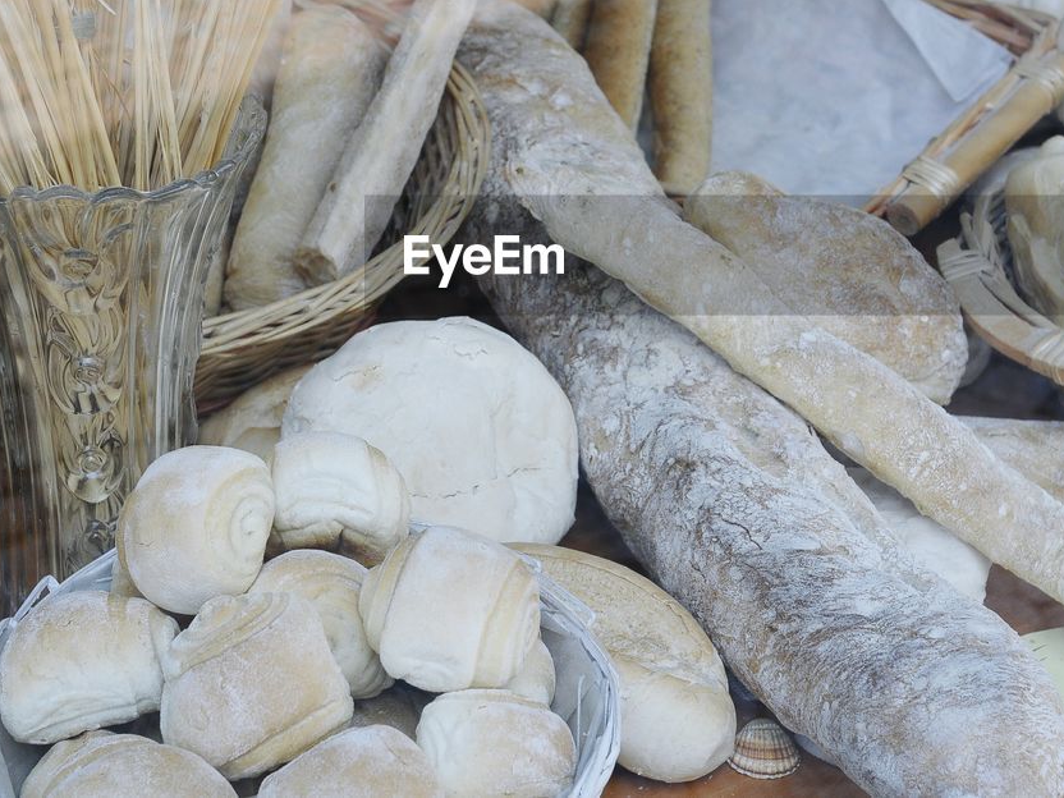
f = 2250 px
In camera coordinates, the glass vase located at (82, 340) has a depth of 42.8 inches.
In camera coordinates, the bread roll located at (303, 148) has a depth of 53.9 inches.
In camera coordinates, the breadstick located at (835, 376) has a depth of 49.5 inches.
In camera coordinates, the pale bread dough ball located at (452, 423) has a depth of 48.9 inches.
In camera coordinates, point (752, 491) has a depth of 47.6 inches.
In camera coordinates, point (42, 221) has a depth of 41.1 inches.
